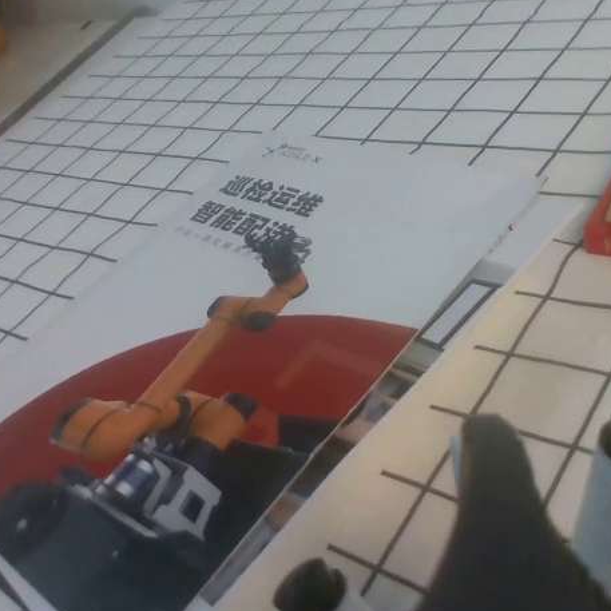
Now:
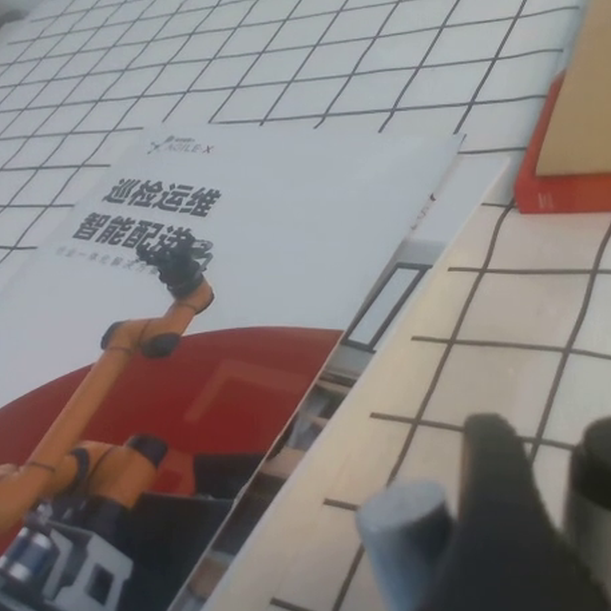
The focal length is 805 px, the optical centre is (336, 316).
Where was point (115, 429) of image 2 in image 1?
[214, 385]
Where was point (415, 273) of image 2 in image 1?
[486, 289]
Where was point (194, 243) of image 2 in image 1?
[296, 239]
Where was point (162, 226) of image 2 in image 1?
[269, 220]
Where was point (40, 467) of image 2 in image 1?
[148, 407]
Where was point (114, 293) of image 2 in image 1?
[222, 272]
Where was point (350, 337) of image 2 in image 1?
[424, 336]
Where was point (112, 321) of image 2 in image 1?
[219, 295]
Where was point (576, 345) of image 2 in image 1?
out of view
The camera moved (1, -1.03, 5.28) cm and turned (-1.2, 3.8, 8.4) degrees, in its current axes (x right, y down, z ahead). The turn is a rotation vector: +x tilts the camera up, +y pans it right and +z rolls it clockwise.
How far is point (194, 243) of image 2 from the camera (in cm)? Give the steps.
Match in image 1: (296, 239)
Lens distortion: small
Corrected for the turn = (296, 239) rotated by (1.2, -3.8, -8.4) degrees = (230, 232)
Disparity in x = 230 − 194 = 36 px
Pixels from centre = 230 − 336 = -106 px
Depth = (focal length × move right − pixels from centre × move ahead) ÷ disparity = (805 × 1 − (-106) × 5.28) ÷ 36 = (805 − (-559.68)) ÷ 36 = 1364.68 ÷ 36 = 37.9 cm
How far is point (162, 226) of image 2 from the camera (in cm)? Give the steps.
Match in image 1: (269, 220)
Lens distortion: small
Corrected for the turn = (269, 220) rotated by (1.2, -3.8, -8.4) degrees = (200, 217)
Disparity in x = 200 − 162 = 38 px
Pixels from centre = 200 − 336 = -136 px
Depth = (focal length × move right − pixels from centre × move ahead) ÷ disparity = (805 × 1 − (-136) × 5.28) ÷ 38 = (805 − (-718.08)) ÷ 38 = 1523.08 ÷ 38 = 40.1 cm
